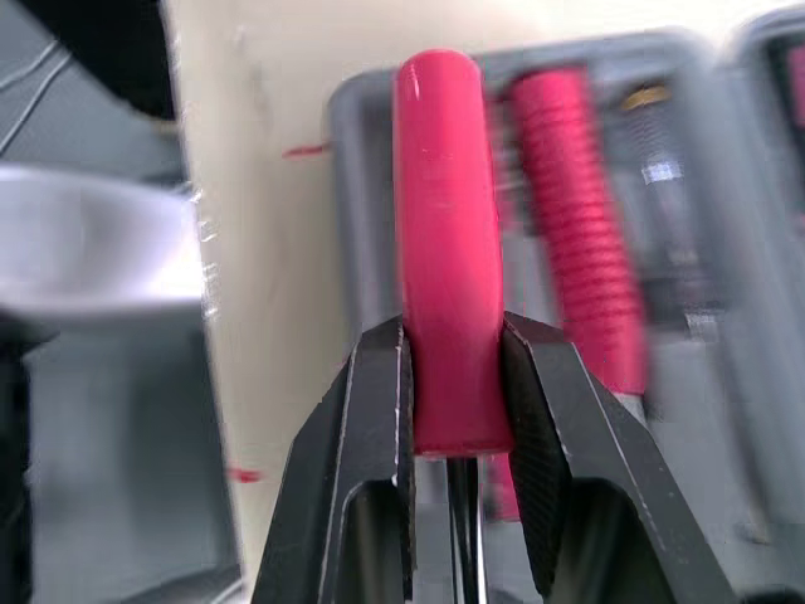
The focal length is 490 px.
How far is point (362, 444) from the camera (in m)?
0.061
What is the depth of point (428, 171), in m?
0.095
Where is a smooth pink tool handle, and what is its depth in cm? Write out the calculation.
Position in the image: (442, 190)
Edge pixels: (398, 257), (499, 250)
Size in the image = sqrt((499 - 398)^2 + (257 - 250)^2) = 101 px
Physical size ≈ 1.9 cm
Depth = focal length * physical size / size in the image = 490 * 1.9 / 101 = 9.2 cm
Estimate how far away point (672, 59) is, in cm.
14.5
